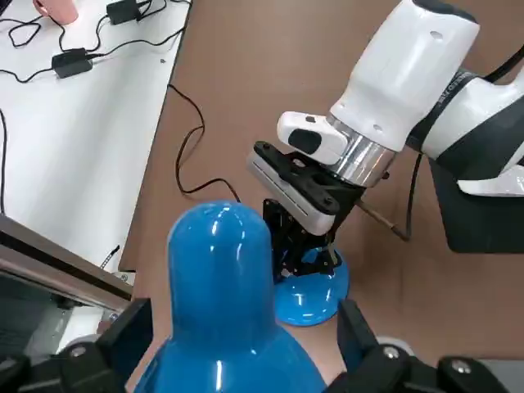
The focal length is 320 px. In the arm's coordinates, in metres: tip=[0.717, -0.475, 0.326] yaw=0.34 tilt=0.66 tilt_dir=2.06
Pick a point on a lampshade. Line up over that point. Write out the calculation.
Lampshade: pixel (222, 303)
Going straight down, the gripper lands at: (246, 304)
Offset right in the image ≈ -0.008 m
Offset up in the image ≈ -0.004 m
Image right, in the arm's axes = (cos(yaw), sin(yaw)) = (cos(0.34), sin(0.34)) = (0.943, 0.333)
Image up, in the arm's axes = (-sin(yaw), cos(yaw)) = (-0.333, 0.943)
Move = offset right × image right + offset up × image up = -0.008 × (0.943, 0.333) + (-0.004) × (-0.333, 0.943) = (-0.006, -0.006) m
New position = tip + move = (0.717, -0.475) + (-0.006, -0.006) = (0.711, -0.481) m
Distance to move = √((-0.006)² + (-0.006)²) = 0.008 m
Lined up before moving (within 0.02 m)? 0.008 < 0.02, so yes
